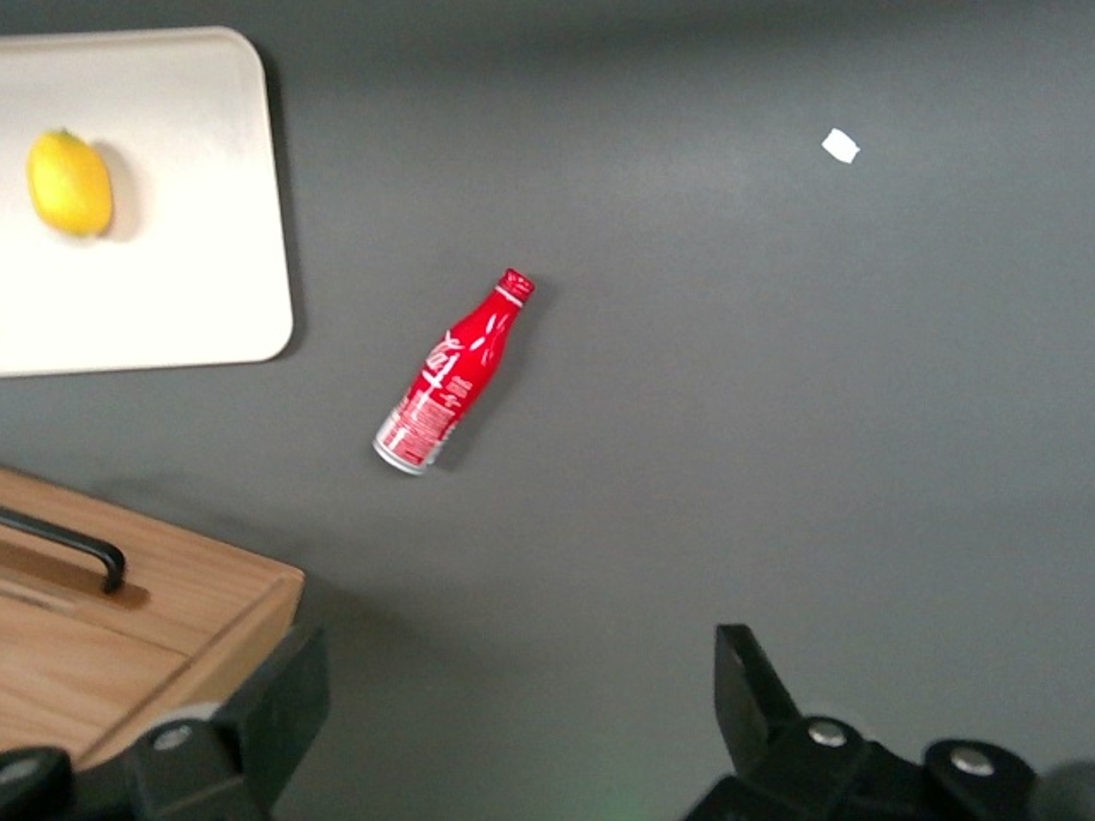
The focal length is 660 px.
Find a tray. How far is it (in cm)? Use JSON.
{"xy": [183, 281], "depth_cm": 56.3}
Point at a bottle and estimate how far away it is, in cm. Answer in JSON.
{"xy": [462, 363], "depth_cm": 52.6}
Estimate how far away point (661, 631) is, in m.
0.614
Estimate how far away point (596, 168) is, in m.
0.552
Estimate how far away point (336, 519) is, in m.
0.597
